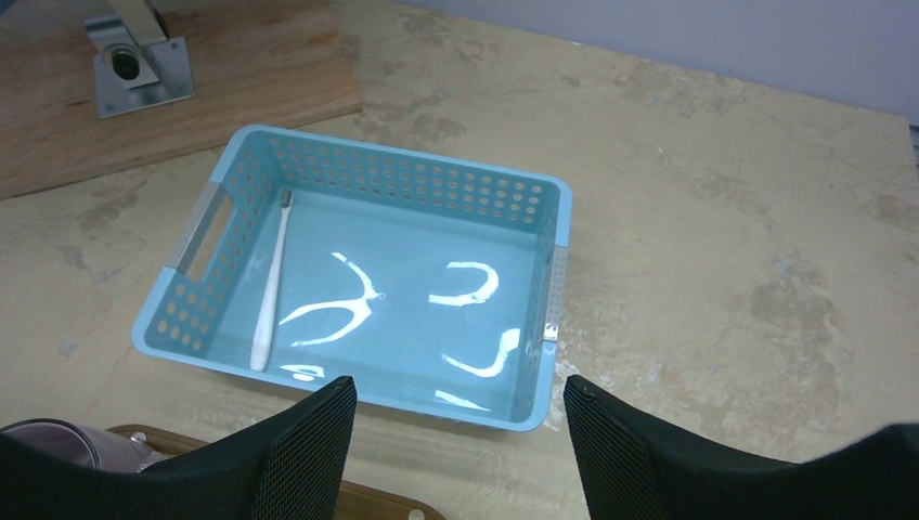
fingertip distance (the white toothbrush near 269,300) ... 32.7 cm
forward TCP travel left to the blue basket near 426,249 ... 26.4 cm
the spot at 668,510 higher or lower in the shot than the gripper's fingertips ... lower
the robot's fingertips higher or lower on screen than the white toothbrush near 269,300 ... lower
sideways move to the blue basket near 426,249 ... left 3.4 cm
